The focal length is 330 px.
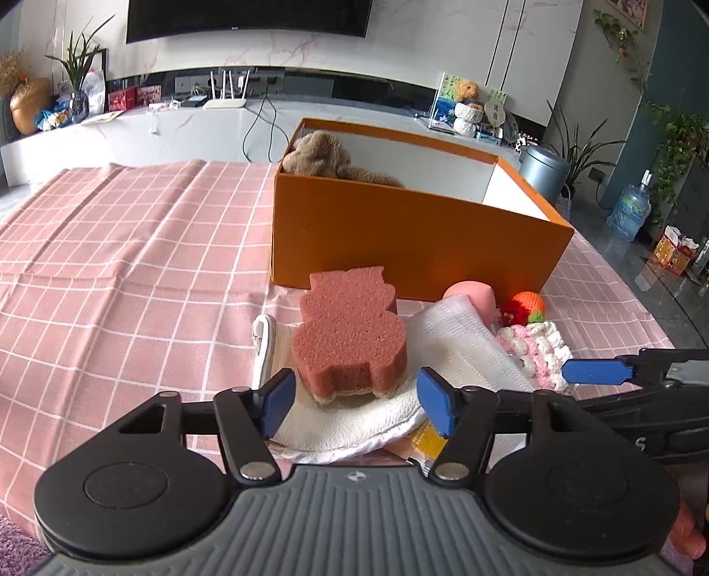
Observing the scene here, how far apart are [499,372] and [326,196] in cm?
18.7

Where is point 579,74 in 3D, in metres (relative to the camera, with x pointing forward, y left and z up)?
(1.322, -1.374, 1.365)

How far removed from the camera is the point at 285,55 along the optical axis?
1289mm

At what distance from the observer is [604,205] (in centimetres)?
198.4

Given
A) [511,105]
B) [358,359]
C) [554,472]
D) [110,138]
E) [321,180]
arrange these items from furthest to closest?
[511,105]
[110,138]
[321,180]
[358,359]
[554,472]

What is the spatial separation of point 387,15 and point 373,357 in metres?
1.716

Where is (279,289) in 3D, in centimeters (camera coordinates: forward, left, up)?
(31.1, 7.3, 0.7)

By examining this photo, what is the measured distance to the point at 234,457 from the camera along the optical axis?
0.064m

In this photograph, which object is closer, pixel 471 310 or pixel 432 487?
pixel 432 487

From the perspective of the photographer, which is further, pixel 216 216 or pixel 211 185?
pixel 211 185

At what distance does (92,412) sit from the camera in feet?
0.590

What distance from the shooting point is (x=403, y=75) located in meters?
1.411

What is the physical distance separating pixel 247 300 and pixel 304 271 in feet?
0.193

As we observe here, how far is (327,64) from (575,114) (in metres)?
1.548

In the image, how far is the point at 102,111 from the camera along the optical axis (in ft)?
3.966

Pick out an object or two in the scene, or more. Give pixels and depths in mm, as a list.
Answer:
- pink checked tablecloth (111,266): 285 mm
- orange box (399,235): 279 mm
- reddish-brown bear-shaped sponge (350,328): 219 mm

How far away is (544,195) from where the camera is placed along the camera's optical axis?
1403 millimetres

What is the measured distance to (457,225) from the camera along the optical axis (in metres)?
0.274
